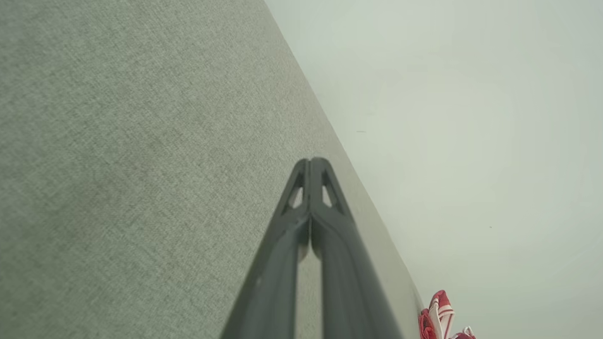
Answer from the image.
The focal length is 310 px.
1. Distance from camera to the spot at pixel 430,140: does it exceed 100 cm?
No.
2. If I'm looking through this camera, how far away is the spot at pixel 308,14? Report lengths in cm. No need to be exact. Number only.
47
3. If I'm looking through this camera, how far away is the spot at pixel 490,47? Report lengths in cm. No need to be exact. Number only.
45
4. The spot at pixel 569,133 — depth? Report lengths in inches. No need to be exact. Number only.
19
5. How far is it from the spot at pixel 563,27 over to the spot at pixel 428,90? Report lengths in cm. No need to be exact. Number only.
20
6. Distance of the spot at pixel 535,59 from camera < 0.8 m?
Yes.
